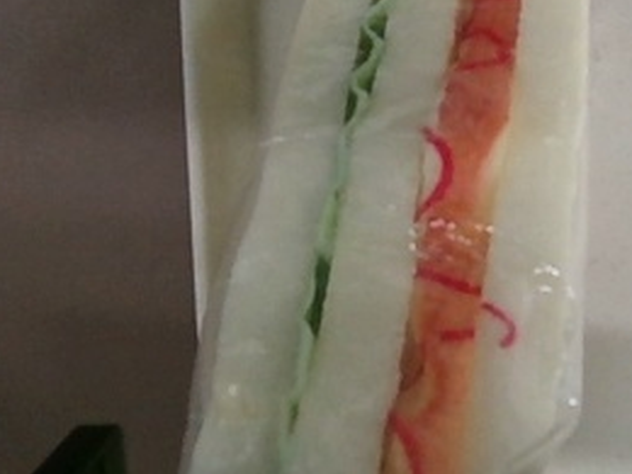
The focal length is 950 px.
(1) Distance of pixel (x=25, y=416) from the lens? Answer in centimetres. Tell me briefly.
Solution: The distance between the lens and pixel (x=25, y=416) is 25.0 cm.
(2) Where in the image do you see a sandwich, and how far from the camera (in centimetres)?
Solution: (x=429, y=319), 12.5 cm
